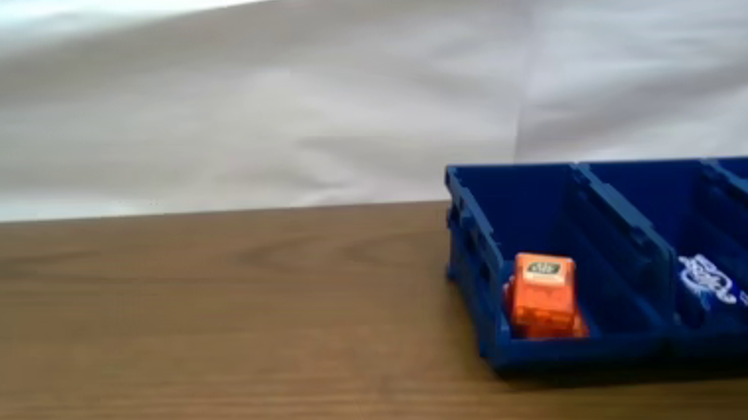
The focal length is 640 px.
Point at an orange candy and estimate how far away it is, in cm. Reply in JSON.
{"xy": [545, 292], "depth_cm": 38.8}
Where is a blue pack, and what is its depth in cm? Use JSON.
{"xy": [709, 277], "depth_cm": 42.8}
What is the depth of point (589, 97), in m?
0.574
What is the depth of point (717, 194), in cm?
45.2
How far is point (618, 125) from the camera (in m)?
0.590
